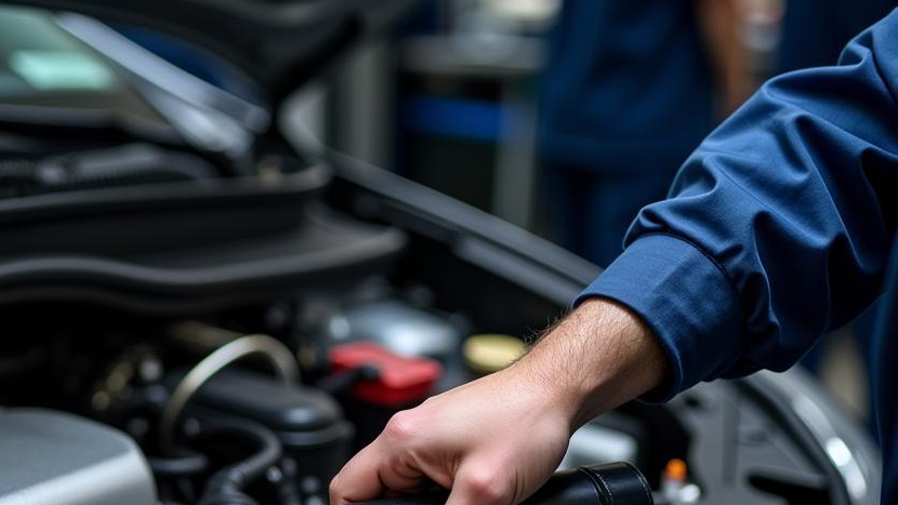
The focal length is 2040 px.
Operator: depth from camera for the red cap at (391, 374)
Answer in meters.
Robot: 1.4 m.
